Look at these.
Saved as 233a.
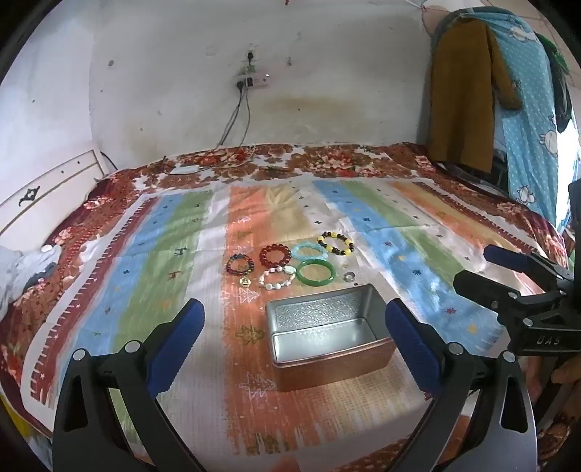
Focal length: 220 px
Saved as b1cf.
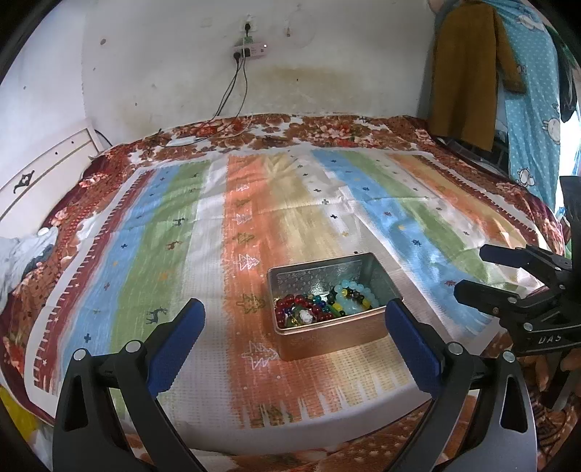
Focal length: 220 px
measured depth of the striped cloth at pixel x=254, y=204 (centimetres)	51.1
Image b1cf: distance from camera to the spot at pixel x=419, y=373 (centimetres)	6.6
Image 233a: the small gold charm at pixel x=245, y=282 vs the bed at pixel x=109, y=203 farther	bed
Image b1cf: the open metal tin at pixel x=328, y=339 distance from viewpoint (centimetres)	21.8
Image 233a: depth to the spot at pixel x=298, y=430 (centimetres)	17.0
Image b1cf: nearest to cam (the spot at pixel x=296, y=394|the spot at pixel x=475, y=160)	spot at pixel x=296, y=394
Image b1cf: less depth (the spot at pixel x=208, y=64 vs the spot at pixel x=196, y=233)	spot at pixel x=196, y=233
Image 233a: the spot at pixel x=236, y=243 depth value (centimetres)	49.5
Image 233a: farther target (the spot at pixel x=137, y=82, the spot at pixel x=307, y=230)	spot at pixel x=137, y=82
